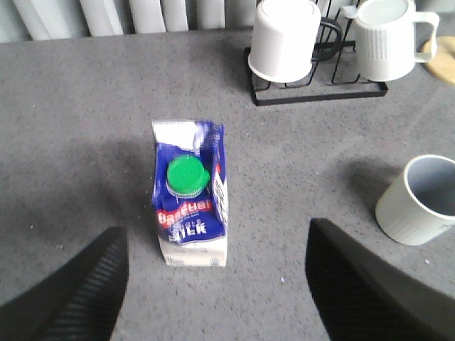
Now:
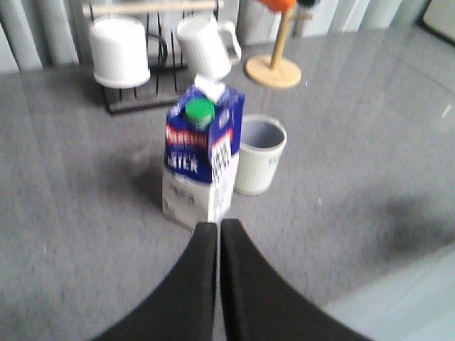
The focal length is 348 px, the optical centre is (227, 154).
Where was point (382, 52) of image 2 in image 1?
out of view
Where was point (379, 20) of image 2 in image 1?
out of view
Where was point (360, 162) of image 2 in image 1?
out of view
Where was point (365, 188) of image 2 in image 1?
out of view
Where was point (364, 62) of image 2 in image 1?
out of view
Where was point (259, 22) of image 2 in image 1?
out of view
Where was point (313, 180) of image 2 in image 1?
out of view
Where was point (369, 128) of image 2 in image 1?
out of view
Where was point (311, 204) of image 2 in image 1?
out of view
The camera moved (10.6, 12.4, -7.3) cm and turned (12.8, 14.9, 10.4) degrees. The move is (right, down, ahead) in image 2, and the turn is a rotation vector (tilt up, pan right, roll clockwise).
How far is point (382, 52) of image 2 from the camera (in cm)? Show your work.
Match in image 1: out of view, so can't triangulate
Estimated depth ≈ 89.8 cm
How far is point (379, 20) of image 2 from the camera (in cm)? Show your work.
Match in image 1: out of view, so can't triangulate
Estimated depth ≈ 103.5 cm
